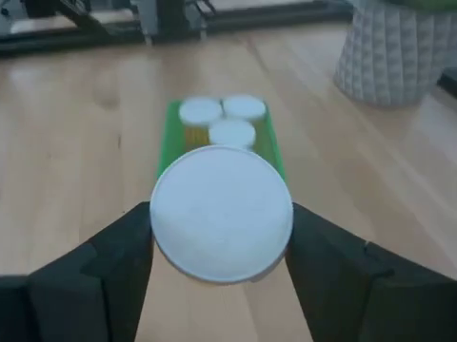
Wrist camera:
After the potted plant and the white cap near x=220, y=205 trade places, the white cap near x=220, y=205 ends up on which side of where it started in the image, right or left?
Right.
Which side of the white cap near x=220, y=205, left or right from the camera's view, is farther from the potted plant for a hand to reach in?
Left.
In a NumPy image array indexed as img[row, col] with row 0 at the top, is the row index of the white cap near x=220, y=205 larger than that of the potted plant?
Yes.
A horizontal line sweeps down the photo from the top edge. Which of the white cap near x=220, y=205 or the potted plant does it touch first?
The potted plant.
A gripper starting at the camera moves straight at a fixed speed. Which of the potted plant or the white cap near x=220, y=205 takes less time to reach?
The white cap.
